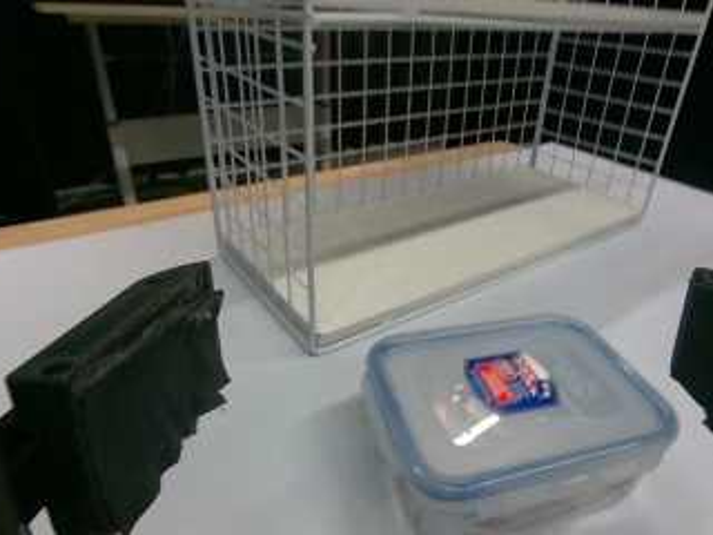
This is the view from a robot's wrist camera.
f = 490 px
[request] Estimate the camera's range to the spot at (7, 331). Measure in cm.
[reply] approximately 32.5 cm
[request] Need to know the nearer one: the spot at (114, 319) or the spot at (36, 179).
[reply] the spot at (114, 319)
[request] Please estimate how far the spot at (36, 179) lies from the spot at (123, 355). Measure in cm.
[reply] approximately 168.4 cm
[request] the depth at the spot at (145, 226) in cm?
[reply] approximately 45.7 cm
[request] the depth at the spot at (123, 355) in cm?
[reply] approximately 6.8 cm
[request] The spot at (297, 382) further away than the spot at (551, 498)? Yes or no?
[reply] yes
